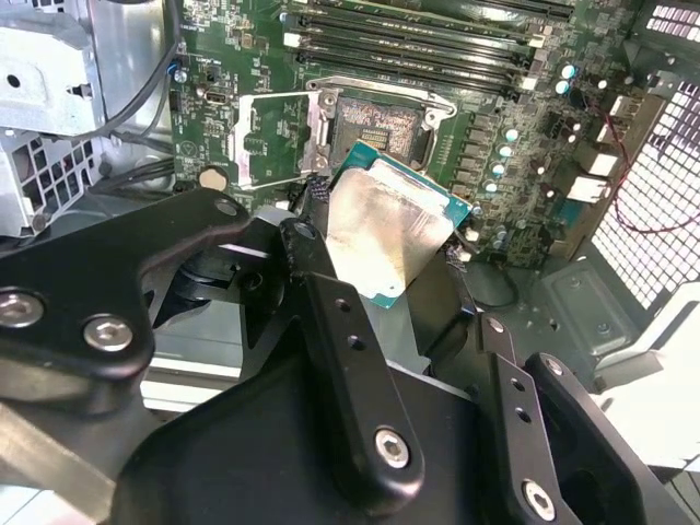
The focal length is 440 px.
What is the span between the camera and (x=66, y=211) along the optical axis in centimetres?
33.5

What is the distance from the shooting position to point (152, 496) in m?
0.050

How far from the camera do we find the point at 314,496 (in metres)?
0.058

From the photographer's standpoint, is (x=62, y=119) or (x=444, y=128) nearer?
(x=62, y=119)

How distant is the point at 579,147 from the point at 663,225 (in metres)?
0.085

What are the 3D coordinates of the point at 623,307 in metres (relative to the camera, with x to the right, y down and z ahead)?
(0.170, 0.029, 0.264)

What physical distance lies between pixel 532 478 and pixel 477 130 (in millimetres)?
265

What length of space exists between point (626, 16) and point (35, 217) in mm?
383

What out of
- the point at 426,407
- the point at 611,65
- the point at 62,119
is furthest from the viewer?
the point at 611,65

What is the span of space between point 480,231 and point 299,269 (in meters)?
0.279

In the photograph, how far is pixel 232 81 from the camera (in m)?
0.287

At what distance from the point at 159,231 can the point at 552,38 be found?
27.8 centimetres

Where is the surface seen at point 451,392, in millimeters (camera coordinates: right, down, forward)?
(21, 27, 90)

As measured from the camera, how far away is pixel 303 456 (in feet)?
0.205

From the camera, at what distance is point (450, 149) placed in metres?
0.310

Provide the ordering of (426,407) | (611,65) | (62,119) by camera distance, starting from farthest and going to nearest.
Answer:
(611,65) → (62,119) → (426,407)

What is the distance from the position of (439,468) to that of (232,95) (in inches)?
11.04

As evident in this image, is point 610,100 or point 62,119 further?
point 610,100

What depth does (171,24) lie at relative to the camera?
259 millimetres

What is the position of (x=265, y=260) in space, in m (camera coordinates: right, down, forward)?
(-0.020, 0.000, 0.107)

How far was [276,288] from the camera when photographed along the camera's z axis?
0.356 ft

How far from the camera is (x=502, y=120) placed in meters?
0.297

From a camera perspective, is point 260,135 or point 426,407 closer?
point 426,407
